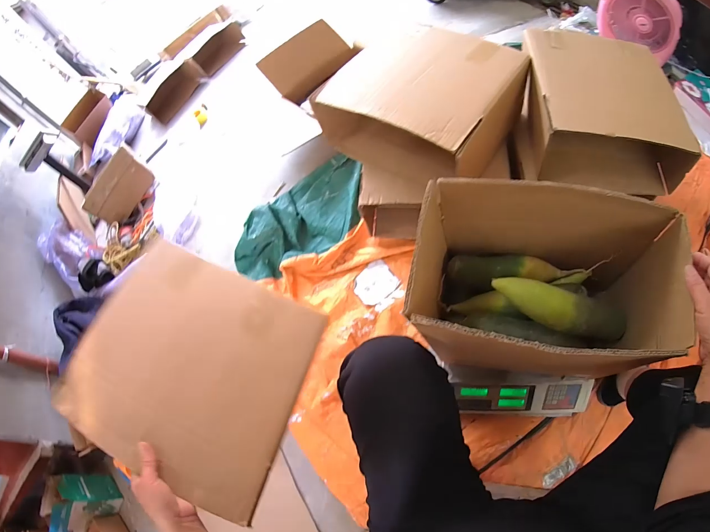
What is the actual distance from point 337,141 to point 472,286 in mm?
498

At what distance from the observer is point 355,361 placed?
41.6cm

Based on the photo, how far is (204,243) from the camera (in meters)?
1.218

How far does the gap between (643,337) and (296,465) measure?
839 millimetres

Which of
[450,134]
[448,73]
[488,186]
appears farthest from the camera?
[448,73]

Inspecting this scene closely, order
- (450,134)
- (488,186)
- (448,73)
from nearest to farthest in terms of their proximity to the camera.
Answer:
(488,186), (450,134), (448,73)

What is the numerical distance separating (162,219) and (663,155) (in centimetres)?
167.4

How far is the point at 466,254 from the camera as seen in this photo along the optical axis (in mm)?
550

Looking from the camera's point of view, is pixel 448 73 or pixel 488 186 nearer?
pixel 488 186

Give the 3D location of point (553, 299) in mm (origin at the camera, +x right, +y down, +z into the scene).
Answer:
(272, 44, 415)

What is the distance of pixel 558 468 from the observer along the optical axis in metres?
0.576

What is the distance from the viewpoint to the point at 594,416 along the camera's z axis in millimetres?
594

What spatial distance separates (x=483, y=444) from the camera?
2.161 feet

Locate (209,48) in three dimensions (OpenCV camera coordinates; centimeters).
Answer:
(-97.5, -143.0, 178.1)

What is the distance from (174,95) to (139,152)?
45.2 centimetres

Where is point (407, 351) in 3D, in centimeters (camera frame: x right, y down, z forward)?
(6.5, 10.7, 41.8)

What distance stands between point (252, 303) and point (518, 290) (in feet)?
1.229

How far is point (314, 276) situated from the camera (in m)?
0.963

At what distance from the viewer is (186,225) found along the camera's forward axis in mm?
1282

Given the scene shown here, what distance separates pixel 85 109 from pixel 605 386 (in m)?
3.119

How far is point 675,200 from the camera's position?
724mm

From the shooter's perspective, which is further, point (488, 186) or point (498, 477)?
point (498, 477)
